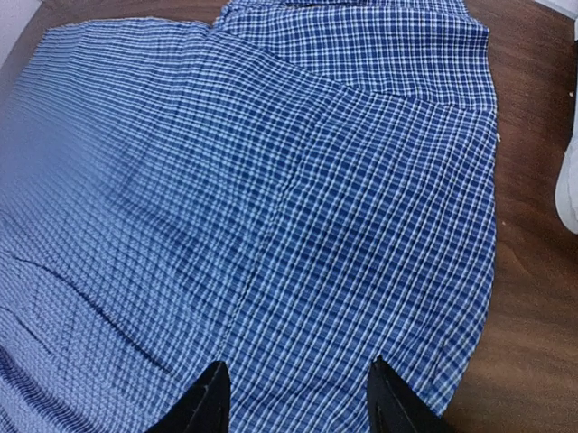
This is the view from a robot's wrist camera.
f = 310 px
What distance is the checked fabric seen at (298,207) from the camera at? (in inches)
Around 6.8 inches.
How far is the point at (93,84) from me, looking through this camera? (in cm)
Around 24.0 centimeters.
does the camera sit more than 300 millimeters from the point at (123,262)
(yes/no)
No.
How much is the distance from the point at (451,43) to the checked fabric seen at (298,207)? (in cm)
They're about 14.7 centimeters apart.
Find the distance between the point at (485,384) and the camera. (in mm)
134 millimeters or so.
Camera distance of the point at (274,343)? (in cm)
16.3 centimeters or so.
